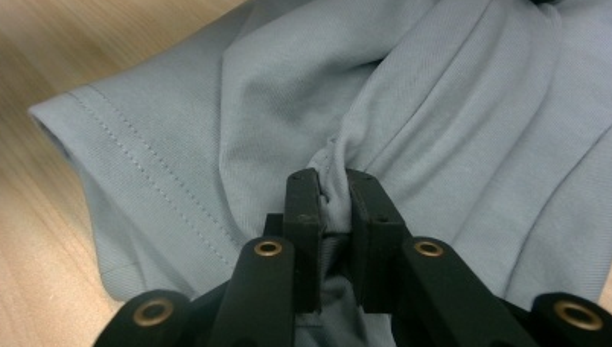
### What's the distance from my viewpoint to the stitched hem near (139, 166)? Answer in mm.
106 millimeters.

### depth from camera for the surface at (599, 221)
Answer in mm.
107 millimeters.

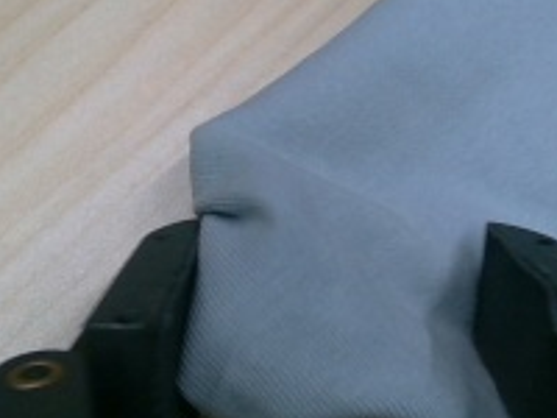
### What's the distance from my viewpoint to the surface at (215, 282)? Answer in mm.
88 millimeters.

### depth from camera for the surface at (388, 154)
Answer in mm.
109 millimeters.

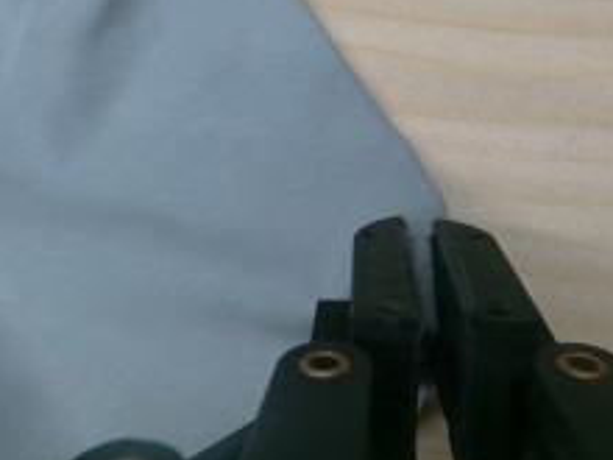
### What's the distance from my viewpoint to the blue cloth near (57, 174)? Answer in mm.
150 millimeters.

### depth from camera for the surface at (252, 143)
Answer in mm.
138 millimeters.

